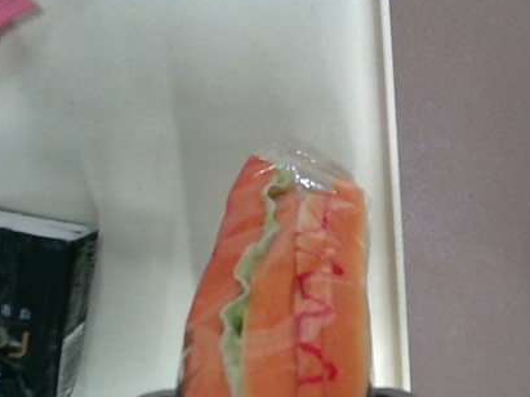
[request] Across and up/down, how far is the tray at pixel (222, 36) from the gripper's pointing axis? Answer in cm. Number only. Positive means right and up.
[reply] (-2.8, 10.8)
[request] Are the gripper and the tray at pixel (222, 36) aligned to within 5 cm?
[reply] No
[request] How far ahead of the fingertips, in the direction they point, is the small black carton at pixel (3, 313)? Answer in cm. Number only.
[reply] 2.6
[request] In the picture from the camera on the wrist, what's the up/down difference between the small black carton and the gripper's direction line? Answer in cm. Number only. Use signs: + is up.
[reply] 0.5
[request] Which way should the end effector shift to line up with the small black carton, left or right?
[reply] left
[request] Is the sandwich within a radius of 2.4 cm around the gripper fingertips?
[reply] No
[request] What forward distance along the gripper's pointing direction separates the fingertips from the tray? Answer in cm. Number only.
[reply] 5.6
